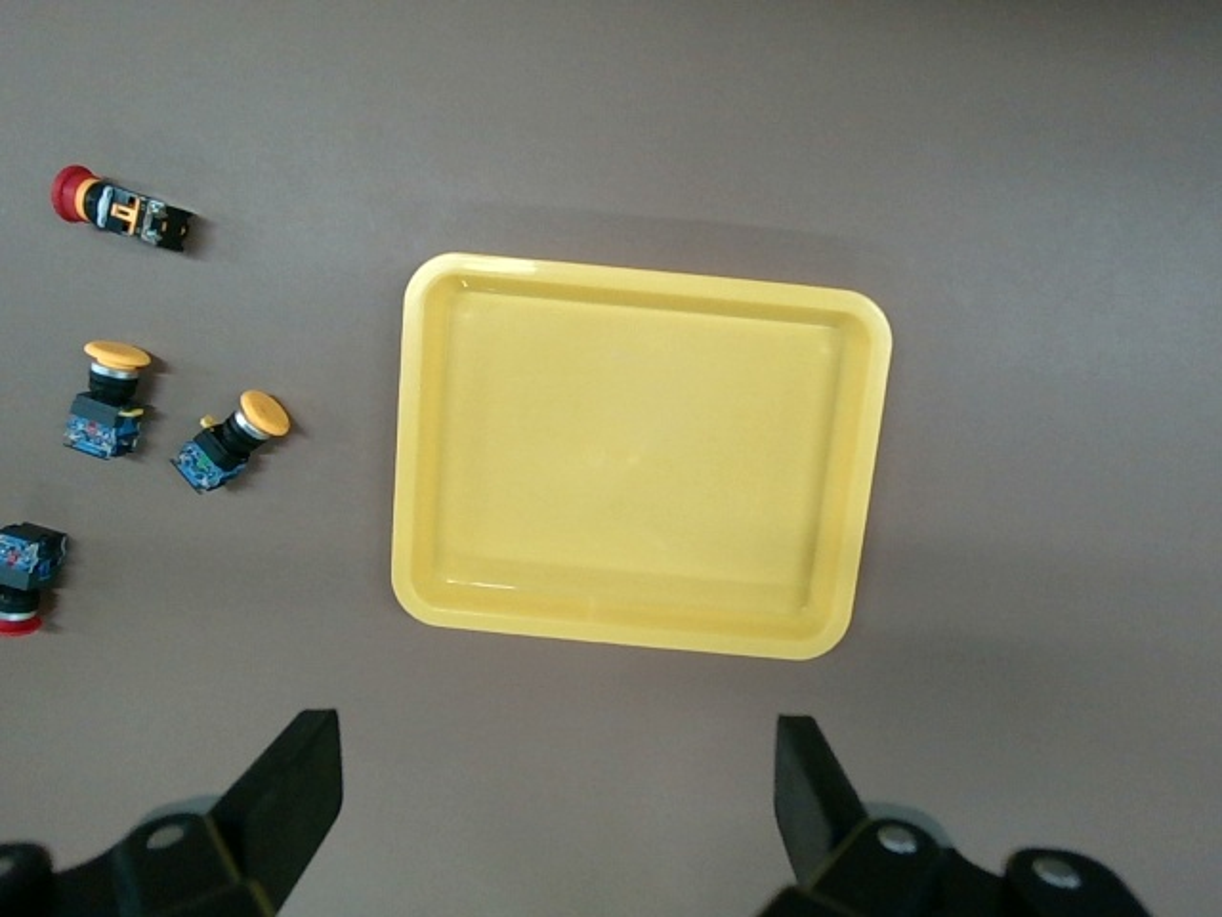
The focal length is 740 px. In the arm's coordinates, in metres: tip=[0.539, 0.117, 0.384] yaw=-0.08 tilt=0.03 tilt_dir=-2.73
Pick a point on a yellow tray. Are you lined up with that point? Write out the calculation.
Yellow tray: at (638, 449)
Going straight down, the gripper lands at: (611, 473)
Gap right in the image ~ 0.020 m
Gap up in the image ~ 0.019 m
Image right, in the arm's axes = (cos(yaw), sin(yaw)) = (cos(-0.08), sin(-0.08)) = (0.997, -0.080)
Image up, in the arm's axes = (-sin(yaw), cos(yaw)) = (0.080, 0.997)
Move = gap right * image right + gap up * image up = 0.020 * (0.997, -0.080) + 0.019 * (0.080, 0.997) = (0.021, 0.017) m
Target = tip + move = (0.539, 0.117) + (0.021, 0.017) = (0.560, 0.134) m
Length of the move = sqrt(0.021**2 + 0.017**2) = 0.027 m
Lined up (within 0.02 m)? 0.027 >= 0.02, so no
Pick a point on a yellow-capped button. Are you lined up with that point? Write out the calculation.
Yellow-capped button: at (264, 411)
Going straight down, the gripper lands at: (611, 473)
Gap right in the image ~ -0.246 m
Gap up in the image ~ 0.050 m
Image right, in the arm's axes = (cos(yaw), sin(yaw)) = (cos(-0.08), sin(-0.08)) = (0.997, -0.080)
Image up, in the arm's axes = (-sin(yaw), cos(yaw)) = (0.080, 0.997)
Move = gap right * image right + gap up * image up = -0.246 * (0.997, -0.080) + 0.050 * (0.080, 0.997) = (-0.241, 0.070) m
Target = tip + move = (0.539, 0.117) + (-0.241, 0.070) = (0.298, 0.187) m
Length of the move = sqrt((-0.241)**2 + 0.070**2) = 0.251 m
Lined up (within 0.02 m)? 0.251 >= 0.02, so no
